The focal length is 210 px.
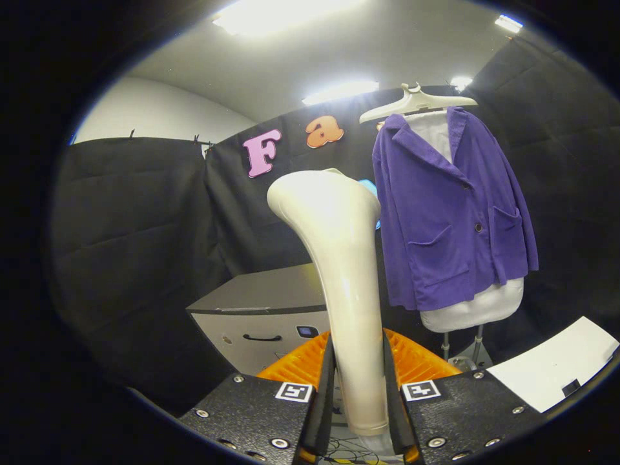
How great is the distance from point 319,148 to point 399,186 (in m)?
0.768

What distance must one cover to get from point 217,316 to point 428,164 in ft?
2.202

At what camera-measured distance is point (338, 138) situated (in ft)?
3.524

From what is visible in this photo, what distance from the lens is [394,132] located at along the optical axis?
46.6 cm

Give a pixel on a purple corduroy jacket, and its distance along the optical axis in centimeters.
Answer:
(453, 213), 43.0 centimeters

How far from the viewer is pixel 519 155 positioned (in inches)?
22.10

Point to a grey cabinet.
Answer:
(259,316)

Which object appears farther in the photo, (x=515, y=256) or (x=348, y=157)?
(x=348, y=157)

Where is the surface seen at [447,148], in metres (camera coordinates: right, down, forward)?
(0.343, -0.261, 0.425)

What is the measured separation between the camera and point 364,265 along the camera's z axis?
12.3 centimetres

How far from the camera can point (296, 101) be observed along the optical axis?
8.333 ft

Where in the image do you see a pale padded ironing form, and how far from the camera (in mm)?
(473,309), 400 mm

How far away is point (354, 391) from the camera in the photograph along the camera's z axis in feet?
0.290

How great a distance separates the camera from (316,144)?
1.105m

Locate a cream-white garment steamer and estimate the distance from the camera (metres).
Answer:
(340, 258), 0.124 metres

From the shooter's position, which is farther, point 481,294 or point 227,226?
point 227,226

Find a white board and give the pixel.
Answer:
(550, 371)

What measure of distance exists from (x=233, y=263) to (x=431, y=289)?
107.8 cm

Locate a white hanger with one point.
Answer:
(418, 102)

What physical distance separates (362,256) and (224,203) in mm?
1208

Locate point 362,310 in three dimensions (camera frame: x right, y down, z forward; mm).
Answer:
(29, 52, 112)

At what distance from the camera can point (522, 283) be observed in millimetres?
340

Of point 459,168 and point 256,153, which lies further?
point 256,153
